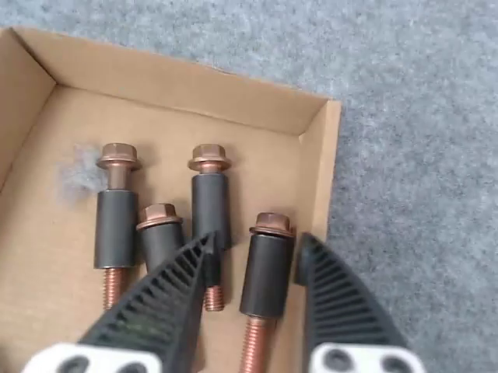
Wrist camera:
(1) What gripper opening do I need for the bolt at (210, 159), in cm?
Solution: Looks like 2.0 cm.
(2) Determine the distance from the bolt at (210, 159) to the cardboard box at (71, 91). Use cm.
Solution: About 10.3 cm apart.
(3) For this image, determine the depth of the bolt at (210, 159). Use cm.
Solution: I'd say 18.7 cm.
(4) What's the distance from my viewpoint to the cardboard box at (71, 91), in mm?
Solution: It's roughly 217 mm from the lens.
